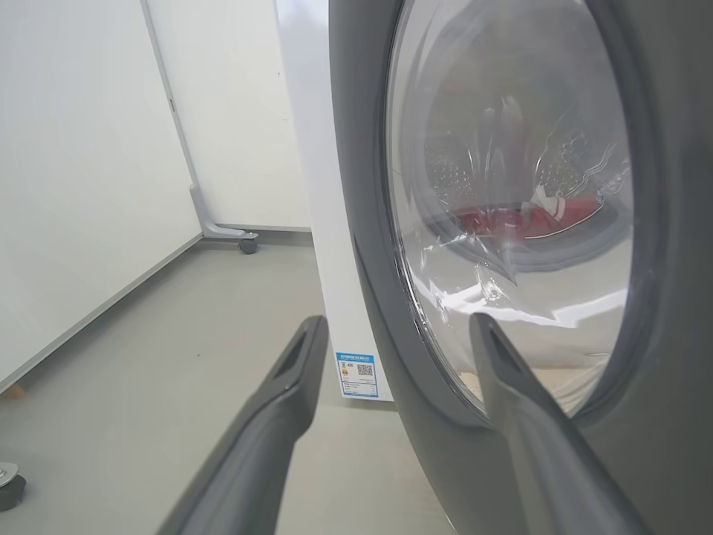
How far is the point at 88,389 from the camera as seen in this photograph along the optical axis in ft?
2.431

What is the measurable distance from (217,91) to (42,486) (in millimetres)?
900

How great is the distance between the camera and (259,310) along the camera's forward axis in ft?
2.997

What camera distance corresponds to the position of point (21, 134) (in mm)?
725

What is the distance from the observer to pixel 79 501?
0.543 meters

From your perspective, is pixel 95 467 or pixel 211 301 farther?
pixel 211 301

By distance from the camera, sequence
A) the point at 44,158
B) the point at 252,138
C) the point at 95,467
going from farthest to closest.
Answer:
the point at 252,138 → the point at 44,158 → the point at 95,467

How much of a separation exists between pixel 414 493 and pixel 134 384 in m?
0.565

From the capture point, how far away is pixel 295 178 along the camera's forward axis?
1.058m

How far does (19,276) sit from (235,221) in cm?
54.4

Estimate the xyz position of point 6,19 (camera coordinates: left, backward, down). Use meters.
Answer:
(0.637, -0.665, -0.450)

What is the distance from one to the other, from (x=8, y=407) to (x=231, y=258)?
1.941 feet

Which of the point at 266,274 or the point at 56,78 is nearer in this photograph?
the point at 56,78

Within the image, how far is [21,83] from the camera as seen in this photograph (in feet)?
2.331

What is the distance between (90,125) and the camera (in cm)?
84.7

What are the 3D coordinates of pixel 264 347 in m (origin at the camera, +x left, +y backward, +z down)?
(0.192, -0.792, 0.169)

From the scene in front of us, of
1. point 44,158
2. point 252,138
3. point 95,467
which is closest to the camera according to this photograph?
point 95,467

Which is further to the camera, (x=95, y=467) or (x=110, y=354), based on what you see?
(x=110, y=354)

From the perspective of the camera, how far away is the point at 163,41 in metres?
0.948

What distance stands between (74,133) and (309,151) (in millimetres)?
709

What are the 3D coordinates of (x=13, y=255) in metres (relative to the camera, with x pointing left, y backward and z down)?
(0.661, -0.740, -0.023)

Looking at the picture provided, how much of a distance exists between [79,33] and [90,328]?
0.660m

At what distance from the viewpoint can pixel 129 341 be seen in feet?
2.818
